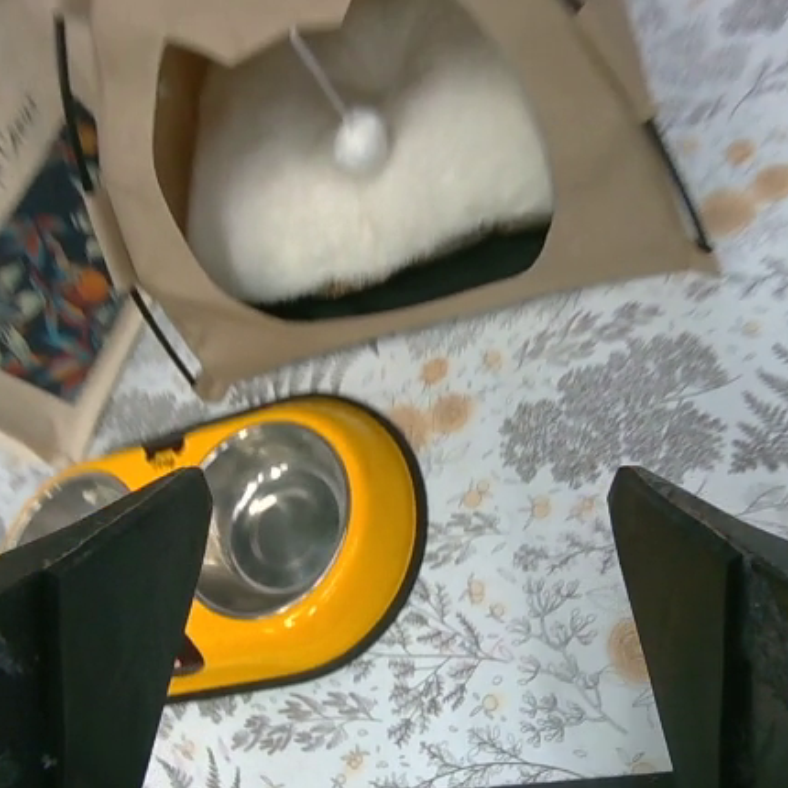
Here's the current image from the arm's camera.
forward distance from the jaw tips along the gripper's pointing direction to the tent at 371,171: 361 mm.
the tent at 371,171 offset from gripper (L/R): Left by 26 mm.
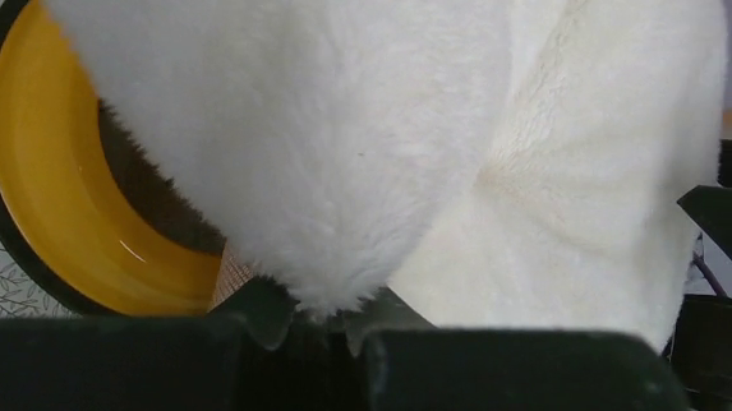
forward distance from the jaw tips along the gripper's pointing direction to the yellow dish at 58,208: 38 mm.
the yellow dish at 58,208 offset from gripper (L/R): Left by 109 mm.
